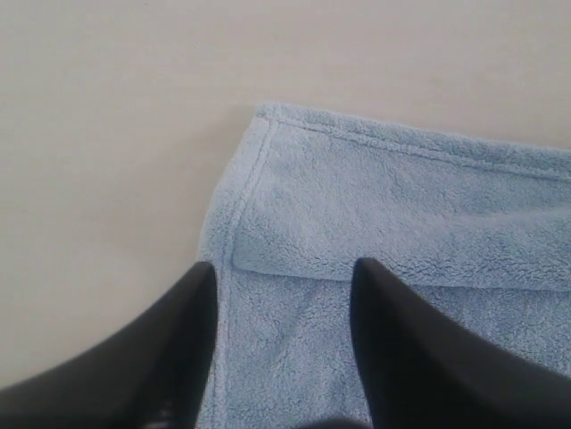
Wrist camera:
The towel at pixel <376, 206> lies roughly 19 centimetres from the fingertips.
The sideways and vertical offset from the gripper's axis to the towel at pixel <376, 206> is 6 centimetres to the right and 4 centimetres down.
